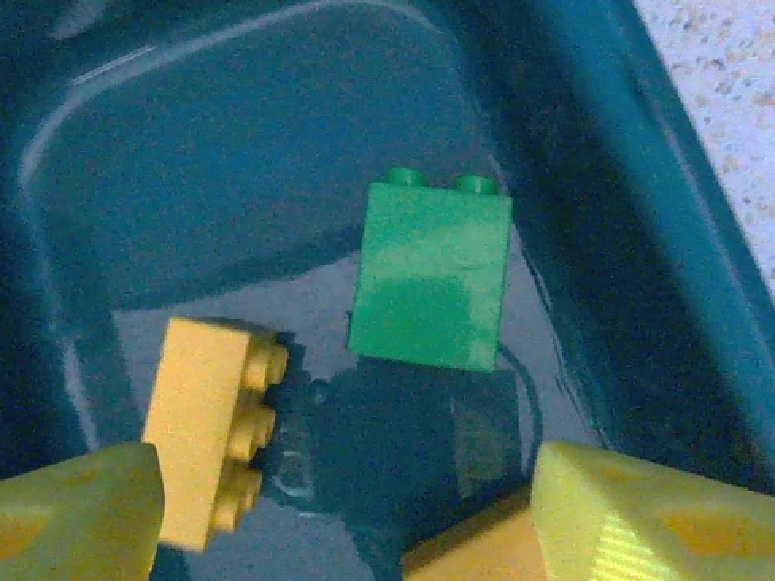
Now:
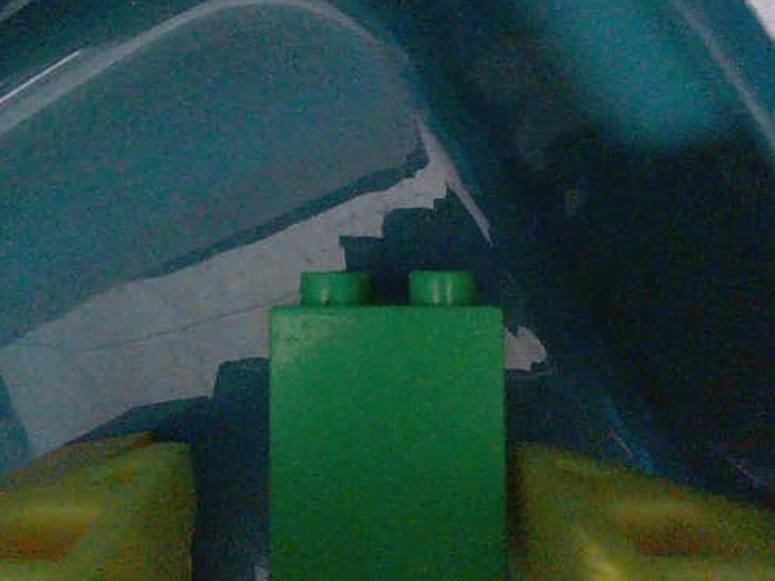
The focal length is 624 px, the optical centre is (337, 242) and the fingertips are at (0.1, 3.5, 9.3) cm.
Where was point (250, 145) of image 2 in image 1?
[345, 100]
